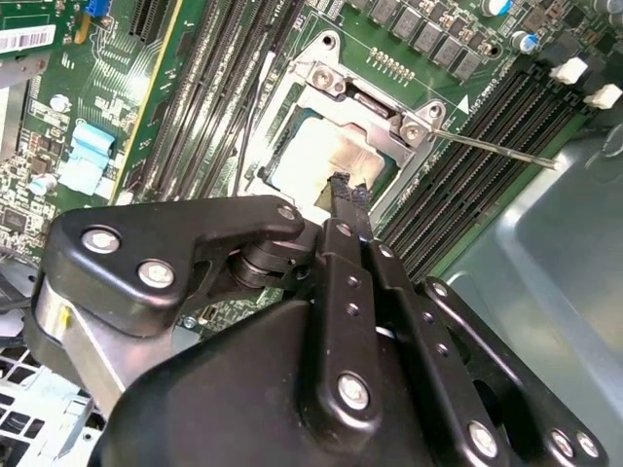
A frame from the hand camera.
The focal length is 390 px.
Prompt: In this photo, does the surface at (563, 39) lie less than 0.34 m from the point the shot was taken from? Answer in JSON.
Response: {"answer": true}

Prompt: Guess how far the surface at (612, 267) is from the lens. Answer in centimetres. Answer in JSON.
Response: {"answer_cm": 14}

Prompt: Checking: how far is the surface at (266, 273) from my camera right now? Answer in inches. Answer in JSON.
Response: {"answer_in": 4}

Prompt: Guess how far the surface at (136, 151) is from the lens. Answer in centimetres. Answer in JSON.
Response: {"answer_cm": 16}

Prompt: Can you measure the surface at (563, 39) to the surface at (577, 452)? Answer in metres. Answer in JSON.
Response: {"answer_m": 0.15}

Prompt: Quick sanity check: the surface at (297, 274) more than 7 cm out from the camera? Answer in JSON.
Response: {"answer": true}

